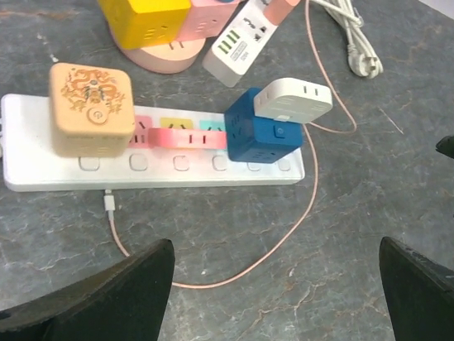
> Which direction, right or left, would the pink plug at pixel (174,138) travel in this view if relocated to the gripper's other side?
Right.
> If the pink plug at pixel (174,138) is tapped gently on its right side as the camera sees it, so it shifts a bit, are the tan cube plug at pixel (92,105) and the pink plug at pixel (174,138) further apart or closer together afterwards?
Closer together.
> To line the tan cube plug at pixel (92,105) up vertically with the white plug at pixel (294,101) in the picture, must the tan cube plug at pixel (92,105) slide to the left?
No.
